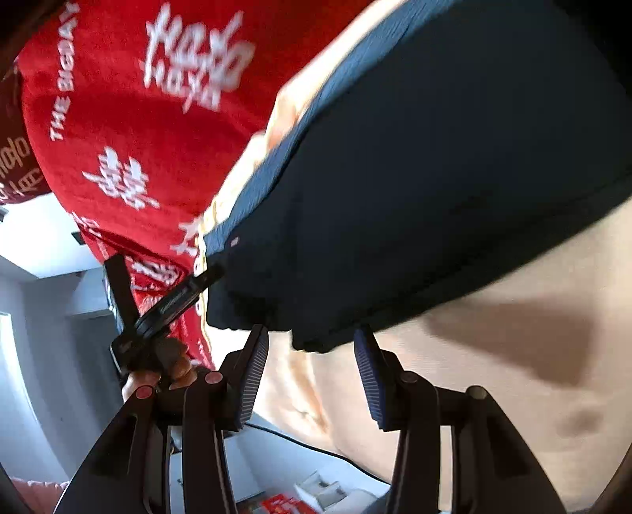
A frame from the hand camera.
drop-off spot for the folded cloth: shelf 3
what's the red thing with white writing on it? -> a piece of fabric, like a blanket
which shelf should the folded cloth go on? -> shelf 3
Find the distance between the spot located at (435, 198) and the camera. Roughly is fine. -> around 0.13 m
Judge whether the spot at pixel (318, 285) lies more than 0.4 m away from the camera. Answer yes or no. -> no
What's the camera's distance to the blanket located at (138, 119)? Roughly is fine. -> around 0.24 m
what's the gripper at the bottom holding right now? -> nothing, its jaws are open
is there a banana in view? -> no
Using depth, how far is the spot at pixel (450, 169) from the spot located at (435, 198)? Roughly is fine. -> around 0.02 m
